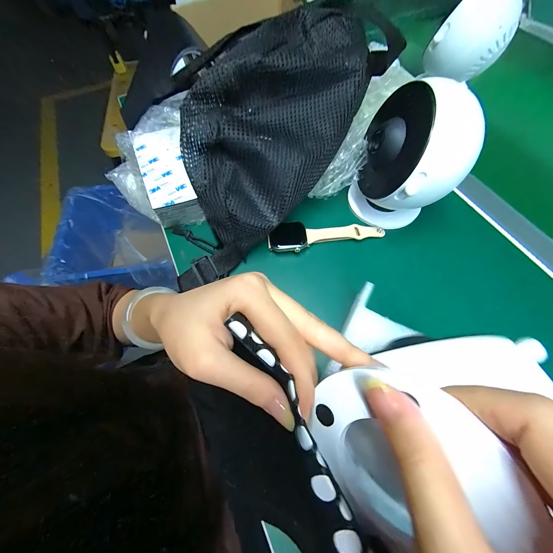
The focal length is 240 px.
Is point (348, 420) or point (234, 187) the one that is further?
point (234, 187)

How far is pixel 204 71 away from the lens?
0.630ft

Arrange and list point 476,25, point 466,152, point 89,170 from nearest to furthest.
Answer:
point 466,152 → point 476,25 → point 89,170

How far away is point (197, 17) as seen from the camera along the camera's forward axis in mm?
380

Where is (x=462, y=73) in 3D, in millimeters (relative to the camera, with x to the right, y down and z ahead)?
(267, -292, 340)

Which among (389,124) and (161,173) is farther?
(161,173)

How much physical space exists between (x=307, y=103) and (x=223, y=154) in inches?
3.87

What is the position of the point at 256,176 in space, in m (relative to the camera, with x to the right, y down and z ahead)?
(-0.019, -0.092, 0.218)

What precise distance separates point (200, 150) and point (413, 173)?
0.180 m

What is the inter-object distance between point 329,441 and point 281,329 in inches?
2.24

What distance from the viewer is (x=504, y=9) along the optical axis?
289 mm

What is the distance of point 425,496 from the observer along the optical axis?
0.066 m

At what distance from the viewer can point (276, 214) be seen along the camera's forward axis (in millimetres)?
233

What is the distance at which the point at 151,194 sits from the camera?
253 millimetres

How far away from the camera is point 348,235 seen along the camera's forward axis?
26.6cm

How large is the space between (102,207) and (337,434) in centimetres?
120.1

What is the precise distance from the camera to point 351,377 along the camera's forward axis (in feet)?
0.337

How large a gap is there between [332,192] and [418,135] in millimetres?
91

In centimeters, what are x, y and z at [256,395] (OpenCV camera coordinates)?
(-0.9, 5.7, 11.2)

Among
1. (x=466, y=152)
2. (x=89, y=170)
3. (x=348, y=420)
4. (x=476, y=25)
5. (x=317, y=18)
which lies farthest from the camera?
(x=89, y=170)

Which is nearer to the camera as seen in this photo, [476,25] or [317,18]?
[317,18]

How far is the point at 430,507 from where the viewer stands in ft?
0.210
